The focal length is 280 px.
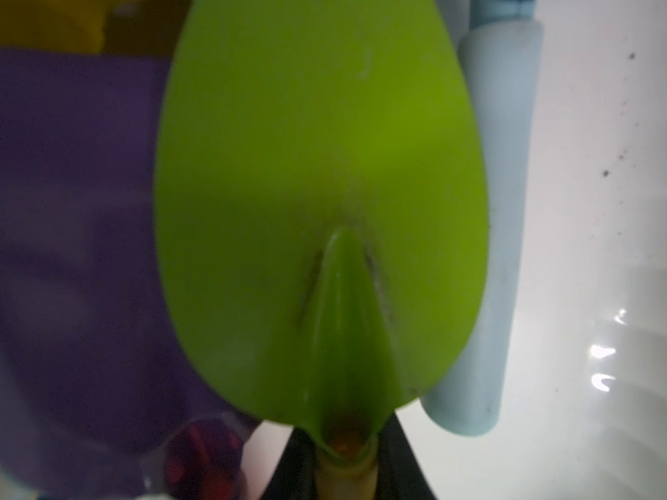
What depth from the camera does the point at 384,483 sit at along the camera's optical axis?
2.47 inches

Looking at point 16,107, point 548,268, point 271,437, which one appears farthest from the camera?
point 271,437

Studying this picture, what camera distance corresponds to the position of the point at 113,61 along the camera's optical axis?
0.163 ft

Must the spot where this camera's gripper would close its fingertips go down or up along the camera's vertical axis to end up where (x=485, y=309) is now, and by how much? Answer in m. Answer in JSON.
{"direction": "up", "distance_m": 0.036}

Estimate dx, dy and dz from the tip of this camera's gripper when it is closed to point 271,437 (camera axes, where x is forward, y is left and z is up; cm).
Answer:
(1.5, 2.8, -1.8)

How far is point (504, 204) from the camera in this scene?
0.062m

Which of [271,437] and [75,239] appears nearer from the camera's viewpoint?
[75,239]

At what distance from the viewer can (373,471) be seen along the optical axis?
6.5 centimetres

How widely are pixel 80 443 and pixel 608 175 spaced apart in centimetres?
14.6

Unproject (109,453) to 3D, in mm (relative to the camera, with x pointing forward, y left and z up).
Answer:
(58, 45, -38)

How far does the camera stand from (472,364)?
7.3 centimetres

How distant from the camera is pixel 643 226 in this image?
3.28 inches

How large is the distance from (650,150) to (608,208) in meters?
0.018

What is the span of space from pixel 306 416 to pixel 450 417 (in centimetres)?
4.6

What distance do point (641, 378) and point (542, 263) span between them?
0.053m

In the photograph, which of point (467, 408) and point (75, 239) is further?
point (467, 408)

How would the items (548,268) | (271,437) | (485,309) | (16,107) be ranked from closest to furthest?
1. (16,107)
2. (485,309)
3. (548,268)
4. (271,437)

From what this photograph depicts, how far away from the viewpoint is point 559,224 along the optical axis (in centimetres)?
8.6

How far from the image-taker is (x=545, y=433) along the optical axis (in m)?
0.111

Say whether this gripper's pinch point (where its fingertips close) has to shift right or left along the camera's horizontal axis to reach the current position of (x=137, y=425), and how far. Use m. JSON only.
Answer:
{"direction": "left", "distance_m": 0.043}

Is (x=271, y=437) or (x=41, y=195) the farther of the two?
(x=271, y=437)

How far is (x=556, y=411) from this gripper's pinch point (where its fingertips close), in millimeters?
86

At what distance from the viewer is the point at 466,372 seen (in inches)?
2.89

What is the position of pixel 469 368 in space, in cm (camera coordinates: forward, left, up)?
(7.3, -3.6, -2.9)

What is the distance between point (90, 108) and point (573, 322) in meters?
0.142

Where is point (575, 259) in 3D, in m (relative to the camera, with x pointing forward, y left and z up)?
(0.089, -0.080, -0.003)

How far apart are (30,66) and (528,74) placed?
0.090 m
